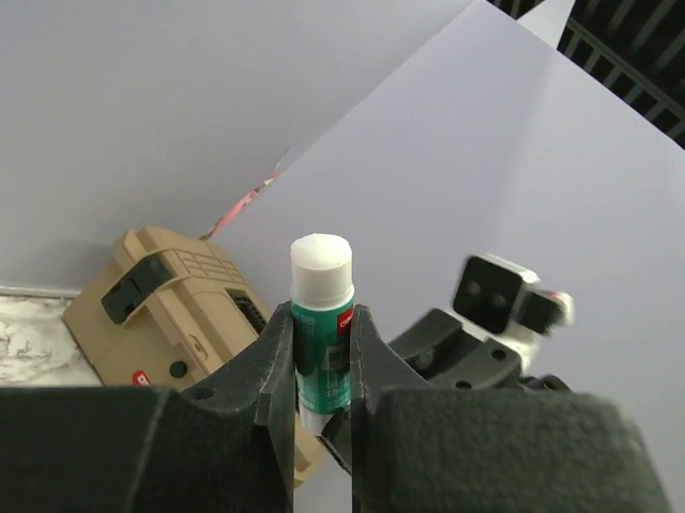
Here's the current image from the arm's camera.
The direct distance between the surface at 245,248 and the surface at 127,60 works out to 445 millimetres.
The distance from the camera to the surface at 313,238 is 123 millimetres.
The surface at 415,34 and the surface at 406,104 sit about 140 millimetres from each other.
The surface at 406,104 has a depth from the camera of 842 millimetres.
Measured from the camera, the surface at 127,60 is 495 millimetres away.
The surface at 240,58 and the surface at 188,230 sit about 377 millimetres from each other.
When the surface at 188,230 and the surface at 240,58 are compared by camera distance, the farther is the surface at 188,230.
